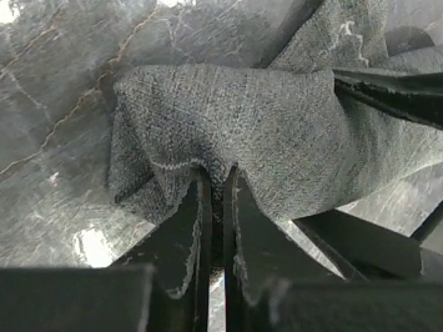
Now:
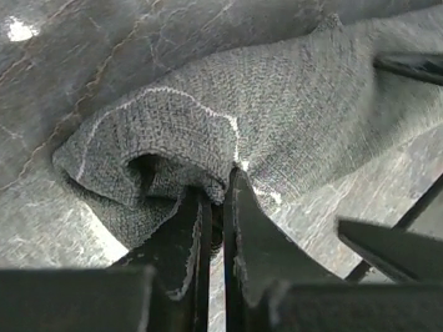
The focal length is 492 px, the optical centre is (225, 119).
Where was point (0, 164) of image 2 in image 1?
[24, 133]
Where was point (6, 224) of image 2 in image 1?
[26, 198]
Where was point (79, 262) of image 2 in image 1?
[94, 248]
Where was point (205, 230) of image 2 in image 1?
on the gripper
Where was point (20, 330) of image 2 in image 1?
on the gripper
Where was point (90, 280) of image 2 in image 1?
on the gripper
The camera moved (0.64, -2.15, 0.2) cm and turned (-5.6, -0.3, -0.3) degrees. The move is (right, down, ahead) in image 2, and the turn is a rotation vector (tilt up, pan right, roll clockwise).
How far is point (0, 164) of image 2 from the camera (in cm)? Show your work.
Match in image 1: (24, 133)
Lens distortion: small
Without the rotation = (24, 133) rotated by (5.6, 0.3, 0.3) degrees = (27, 84)
Shift in y = 84 - 164 = -80 px
Pixels from centre = 84 - 119 = -35 px
Depth = (focal length * move down - pixels from centre * move ahead) / shift = (492 * (-2.15) - (-35) * 0.2) / (-80) = (-1057.8 - (-7)) / (-80) = -1050.8 / (-80) = 13.1 cm
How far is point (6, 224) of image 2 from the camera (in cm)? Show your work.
Match in image 1: (26, 198)
Lens distortion: small
Without the rotation = (26, 198) rotated by (5.6, 0.3, 0.3) degrees = (31, 148)
Shift in y = 148 - 224 = -76 px
Pixels from centre = 148 - 119 = 29 px
Depth = (focal length * move down - pixels from centre * move ahead) / shift = (492 * (-2.15) - 29 * 0.2) / (-76) = (-1057.8 - 5.8) / (-76) = -1063.6 / (-76) = 14.0 cm
